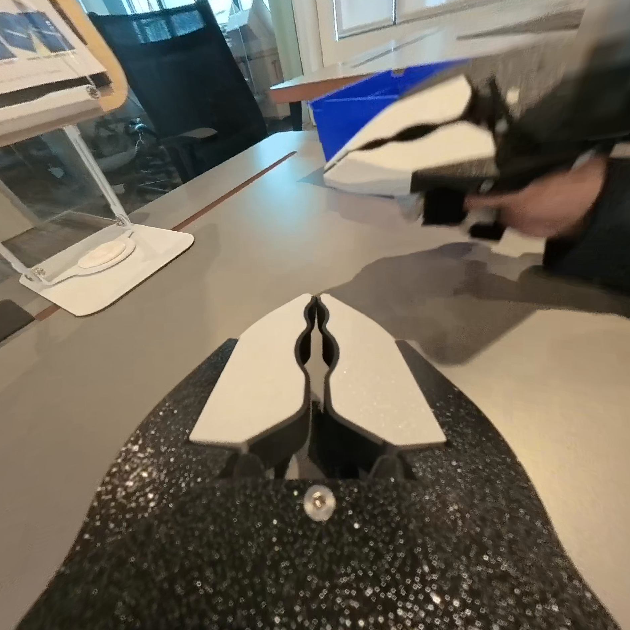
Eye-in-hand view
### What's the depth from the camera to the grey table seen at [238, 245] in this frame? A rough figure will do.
From where the picture was taken, the grey table seen at [238, 245] is about 14 inches away.

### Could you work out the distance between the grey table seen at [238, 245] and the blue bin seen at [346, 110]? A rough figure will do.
As the crow flies, the grey table seen at [238, 245] to the blue bin seen at [346, 110] is 9 inches.

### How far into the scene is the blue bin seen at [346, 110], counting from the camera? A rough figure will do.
The blue bin seen at [346, 110] has a depth from the camera of 14 inches.

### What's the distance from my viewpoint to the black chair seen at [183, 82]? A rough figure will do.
From where the picture was taken, the black chair seen at [183, 82] is about 39 inches away.

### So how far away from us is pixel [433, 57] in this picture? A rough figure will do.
The z-distance from the camera to pixel [433, 57] is 24 inches.

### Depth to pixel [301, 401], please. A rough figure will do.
In this image, the depth of pixel [301, 401] is roughly 3 inches.

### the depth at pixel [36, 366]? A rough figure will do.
The distance between the lens and pixel [36, 366] is 10 inches.

